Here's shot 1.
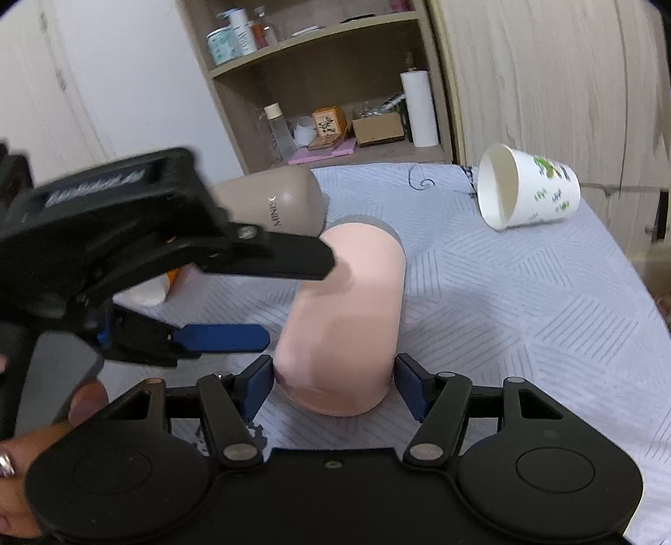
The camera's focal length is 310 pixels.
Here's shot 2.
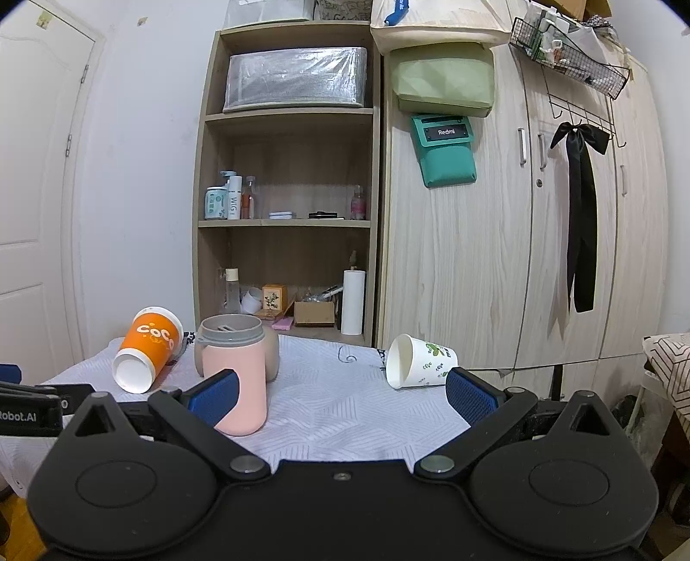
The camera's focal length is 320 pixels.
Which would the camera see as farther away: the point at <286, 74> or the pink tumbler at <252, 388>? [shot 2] That's the point at <286, 74>.
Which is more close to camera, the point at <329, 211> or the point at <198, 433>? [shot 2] The point at <198, 433> is nearer.
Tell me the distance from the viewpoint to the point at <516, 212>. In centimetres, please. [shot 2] That's 70.8 centimeters.
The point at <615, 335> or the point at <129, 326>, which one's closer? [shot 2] The point at <615, 335>, I think.
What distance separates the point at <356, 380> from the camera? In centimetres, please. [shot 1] Depth: 11.8 centimeters.
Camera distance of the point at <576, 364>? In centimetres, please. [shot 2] 80.1 centimeters from the camera.
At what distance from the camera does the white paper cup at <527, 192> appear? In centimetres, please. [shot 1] It's about 20.1 centimeters away.
